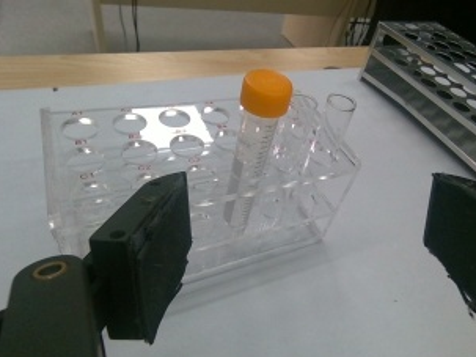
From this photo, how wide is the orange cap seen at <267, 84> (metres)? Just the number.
0.020

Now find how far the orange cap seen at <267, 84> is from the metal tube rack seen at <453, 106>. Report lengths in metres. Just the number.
0.279

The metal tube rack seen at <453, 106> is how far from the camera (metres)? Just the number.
0.343

